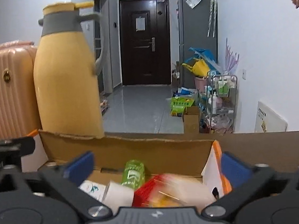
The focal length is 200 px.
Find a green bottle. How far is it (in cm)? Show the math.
Pixel: (134, 174)
Opposite edges: (123, 171), (145, 178)
Apparent size = sqrt((145 - 123)**2 + (178 - 171)**2) = 23 px
Real size ~ 3.4 cm
Depth = focal length * real size / apparent size = 200 * 3.4 / 23 = 29.6 cm
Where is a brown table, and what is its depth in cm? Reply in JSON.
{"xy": [278, 148], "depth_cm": 37.1}
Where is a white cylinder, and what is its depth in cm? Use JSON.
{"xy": [119, 194], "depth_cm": 16.9}
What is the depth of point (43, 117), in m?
0.360
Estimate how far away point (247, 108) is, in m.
1.533
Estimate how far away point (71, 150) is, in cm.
32.9
